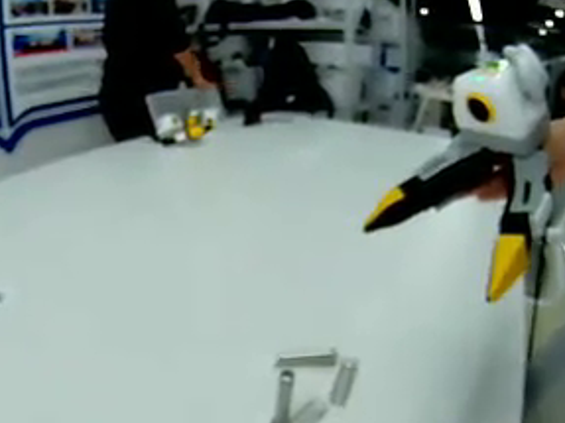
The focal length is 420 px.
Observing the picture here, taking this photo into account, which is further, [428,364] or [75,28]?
[75,28]

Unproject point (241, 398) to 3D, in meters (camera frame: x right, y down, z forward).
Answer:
(-0.031, 0.161, 0.335)

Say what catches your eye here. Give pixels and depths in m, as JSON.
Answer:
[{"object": "person", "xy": [148, 28], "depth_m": 1.563}]

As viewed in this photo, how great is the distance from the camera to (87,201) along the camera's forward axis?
2.546 ft

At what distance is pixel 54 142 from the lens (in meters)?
2.211

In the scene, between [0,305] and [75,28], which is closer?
[0,305]

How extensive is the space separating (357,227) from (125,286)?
1.296 feet

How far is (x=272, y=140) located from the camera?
4.482ft

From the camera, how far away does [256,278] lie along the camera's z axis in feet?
1.745

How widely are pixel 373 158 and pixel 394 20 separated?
99.83 inches

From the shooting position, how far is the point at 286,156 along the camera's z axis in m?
1.153

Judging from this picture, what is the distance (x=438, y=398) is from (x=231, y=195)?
1.917 feet

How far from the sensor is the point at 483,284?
0.547 meters

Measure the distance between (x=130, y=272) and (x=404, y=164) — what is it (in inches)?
34.37

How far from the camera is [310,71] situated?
7.632 feet

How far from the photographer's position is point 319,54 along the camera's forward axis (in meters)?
3.178

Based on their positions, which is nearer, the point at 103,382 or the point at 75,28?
the point at 103,382

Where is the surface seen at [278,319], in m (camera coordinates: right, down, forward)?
(-0.002, 0.119, 0.450)
